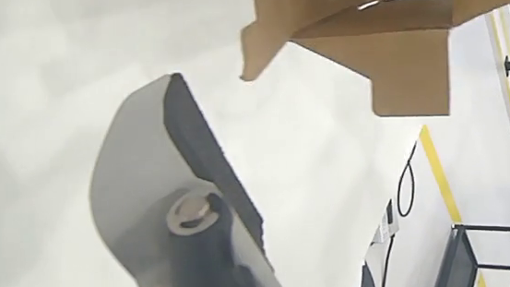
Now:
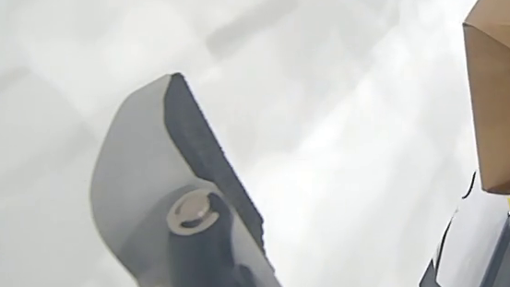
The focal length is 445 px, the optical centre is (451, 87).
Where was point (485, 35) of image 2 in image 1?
moved
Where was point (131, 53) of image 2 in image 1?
[16, 73]
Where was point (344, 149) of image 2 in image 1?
[253, 160]
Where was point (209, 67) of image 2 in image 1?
[100, 85]
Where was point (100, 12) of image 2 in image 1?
out of view
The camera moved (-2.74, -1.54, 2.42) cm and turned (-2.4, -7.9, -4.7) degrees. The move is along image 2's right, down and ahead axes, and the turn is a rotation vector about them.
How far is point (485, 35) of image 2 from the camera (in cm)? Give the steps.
In image 1: it moved, so can't triangulate
Depth by eye ≈ 14.4 cm
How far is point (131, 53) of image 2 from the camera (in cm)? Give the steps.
In image 1: (16, 73)
Lens distortion: too large to triangulate
Depth by eye ≈ 19.8 cm
